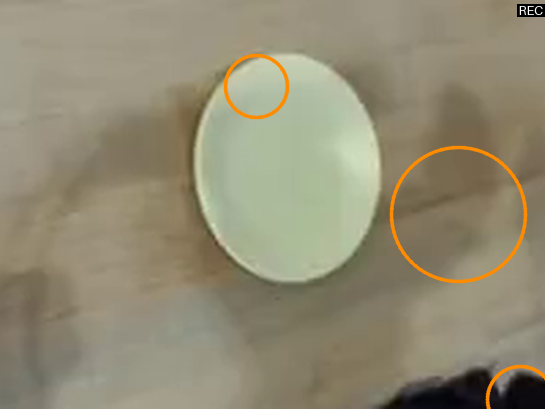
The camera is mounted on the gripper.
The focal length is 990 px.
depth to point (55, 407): 435 mm.
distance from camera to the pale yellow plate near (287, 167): 512 mm.
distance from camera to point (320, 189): 524 mm.
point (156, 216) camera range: 469 mm.
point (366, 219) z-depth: 537 mm.
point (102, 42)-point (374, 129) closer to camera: Point (102, 42).
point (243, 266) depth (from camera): 491 mm.
